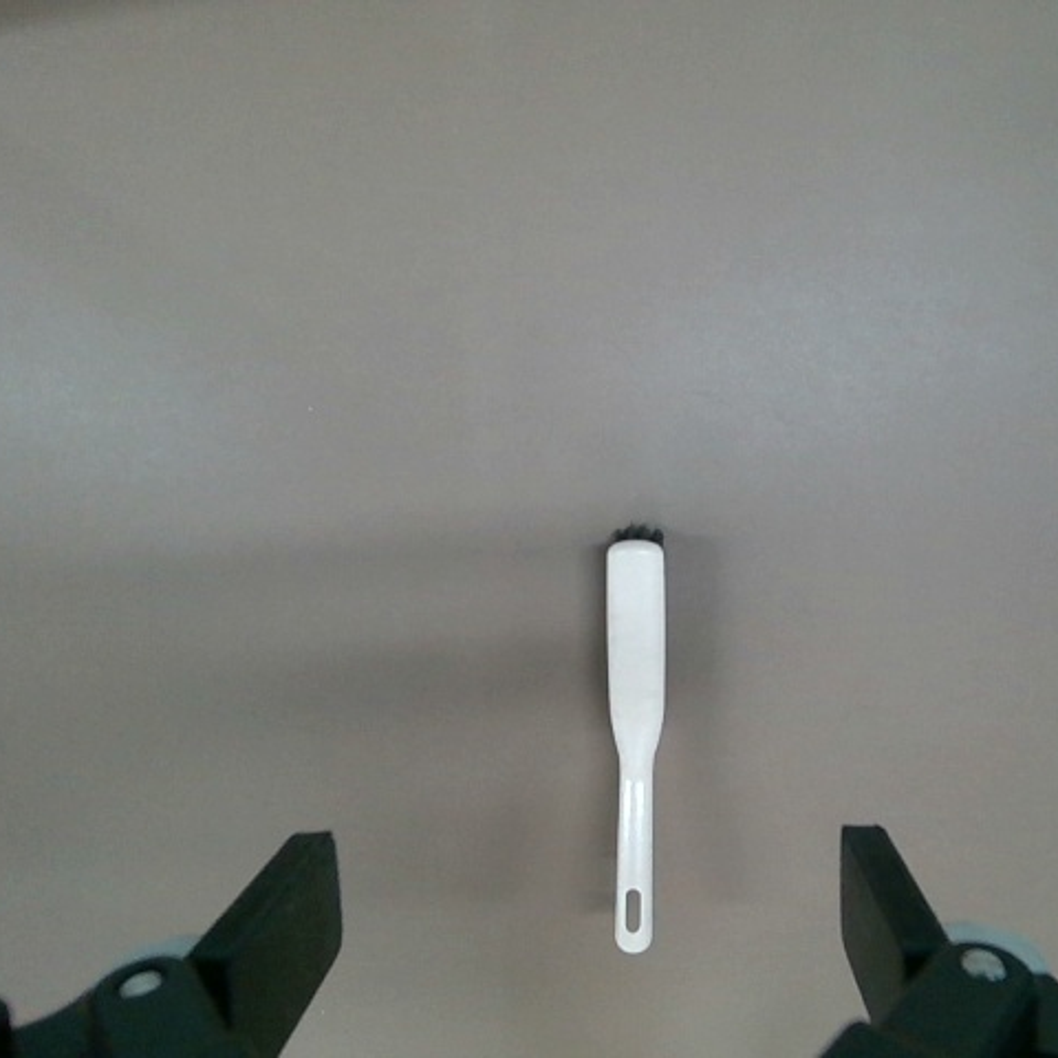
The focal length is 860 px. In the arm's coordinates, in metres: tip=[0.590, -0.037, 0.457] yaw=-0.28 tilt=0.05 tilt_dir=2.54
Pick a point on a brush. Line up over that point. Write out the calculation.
Brush: pixel (633, 556)
Going straight down, the gripper lands at: (654, 558)
Offset right in the picture ≈ -0.014 m
Offset up in the picture ≈ 0.001 m
Picture right, in the arm's axes = (cos(yaw), sin(yaw)) = (cos(-0.28), sin(-0.28)) = (0.961, -0.276)
Picture up, in the arm's axes = (-sin(yaw), cos(yaw)) = (0.276, 0.961)
Move = offset right × picture right + offset up × picture up = -0.014 × (0.961, -0.276) + 0.001 × (0.276, 0.961) = (-0.013, 0.005) m
Goal = tip + move = (0.590, -0.037) + (-0.013, 0.005) = (0.577, -0.032) m
Length of the move = √((-0.013)² + 0.005²) = 0.014 m
Already lined up (within 0.02 m)? 0.014 < 0.02, so yes
